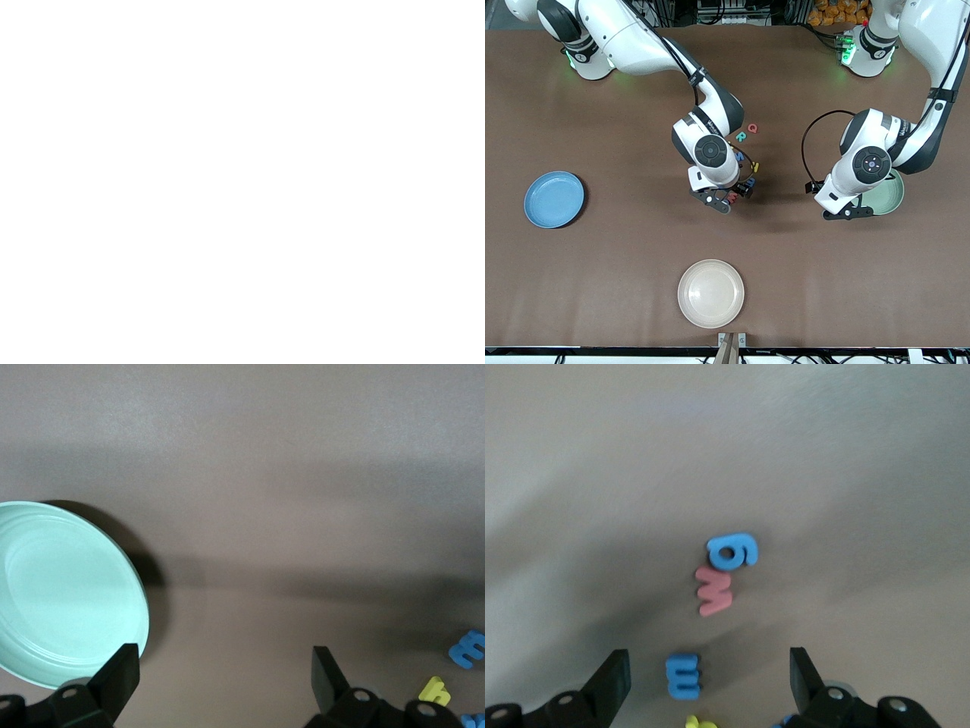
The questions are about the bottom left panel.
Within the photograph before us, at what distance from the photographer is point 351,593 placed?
0.906 ft

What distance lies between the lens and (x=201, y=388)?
0.232 m

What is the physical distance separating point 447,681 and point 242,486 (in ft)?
0.945

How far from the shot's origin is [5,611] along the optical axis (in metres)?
0.308

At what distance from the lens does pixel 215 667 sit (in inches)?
12.39

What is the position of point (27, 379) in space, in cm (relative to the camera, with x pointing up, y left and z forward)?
(13.9, 17.8, 24.0)

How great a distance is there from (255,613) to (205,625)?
2.12 inches

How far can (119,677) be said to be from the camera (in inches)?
5.00

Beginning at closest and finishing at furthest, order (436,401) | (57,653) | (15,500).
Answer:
(436,401), (15,500), (57,653)

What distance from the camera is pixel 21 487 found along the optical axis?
0.883 ft

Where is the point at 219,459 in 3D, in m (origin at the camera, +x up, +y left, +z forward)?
(0.075, 0.021, 0.248)

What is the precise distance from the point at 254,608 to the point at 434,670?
19.5 centimetres

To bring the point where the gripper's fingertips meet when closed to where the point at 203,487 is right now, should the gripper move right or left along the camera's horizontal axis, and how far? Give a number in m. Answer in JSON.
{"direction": "left", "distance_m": 0.026}

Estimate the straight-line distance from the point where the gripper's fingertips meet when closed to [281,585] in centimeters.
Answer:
12.7

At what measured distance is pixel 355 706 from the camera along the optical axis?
9.9 centimetres

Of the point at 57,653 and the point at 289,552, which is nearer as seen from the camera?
the point at 289,552

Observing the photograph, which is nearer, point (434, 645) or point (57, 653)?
point (434, 645)

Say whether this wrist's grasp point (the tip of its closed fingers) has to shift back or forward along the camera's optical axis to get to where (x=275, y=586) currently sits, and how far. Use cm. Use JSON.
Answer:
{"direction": "forward", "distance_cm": 11.6}

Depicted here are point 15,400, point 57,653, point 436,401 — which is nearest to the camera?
point 436,401

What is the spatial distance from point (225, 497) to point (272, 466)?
48 mm

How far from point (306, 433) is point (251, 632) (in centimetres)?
19.2

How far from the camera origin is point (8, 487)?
27.0cm

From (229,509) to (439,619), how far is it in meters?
0.226

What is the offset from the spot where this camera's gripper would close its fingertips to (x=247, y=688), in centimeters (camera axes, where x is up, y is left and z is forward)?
(-9.1, -1.4, 15.7)

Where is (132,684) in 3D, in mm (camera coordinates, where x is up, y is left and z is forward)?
(-66, 55, 142)

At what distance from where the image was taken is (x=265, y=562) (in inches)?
10.75

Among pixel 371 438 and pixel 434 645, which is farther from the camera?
pixel 434 645
